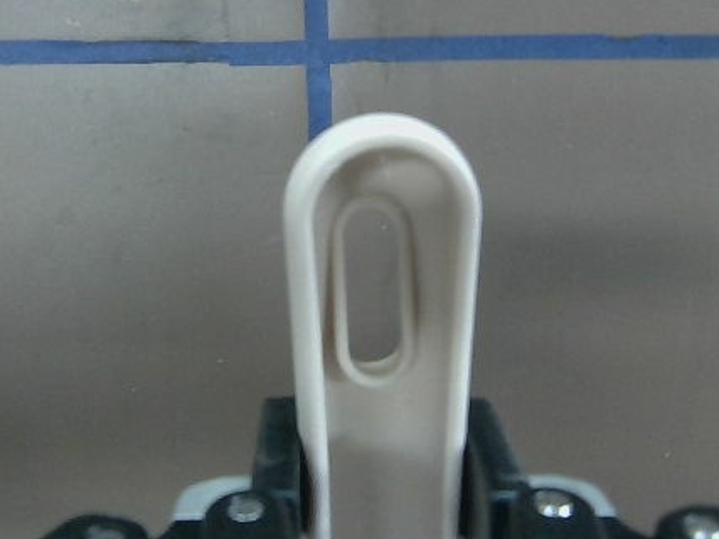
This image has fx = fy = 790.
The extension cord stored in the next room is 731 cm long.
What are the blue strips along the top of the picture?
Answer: Crossing strips of blue tape
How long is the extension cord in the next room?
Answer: The extension cord is 731 cm long.
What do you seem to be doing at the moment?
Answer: I seem to be holding a pale slotted handle in my gripper above a taped surface.
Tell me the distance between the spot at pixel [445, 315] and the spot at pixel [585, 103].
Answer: ~23.3 centimeters.
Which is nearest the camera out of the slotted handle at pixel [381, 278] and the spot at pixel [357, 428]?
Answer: The spot at pixel [357, 428].
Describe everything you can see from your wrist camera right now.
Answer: A pale, off-white piece with a rounded end and an elongated slot is between the dark jaws of the gripper at the bottom of the view. Behind it is a plain greyish-brown surface. Strips of blue tape cross near the top of the picture.
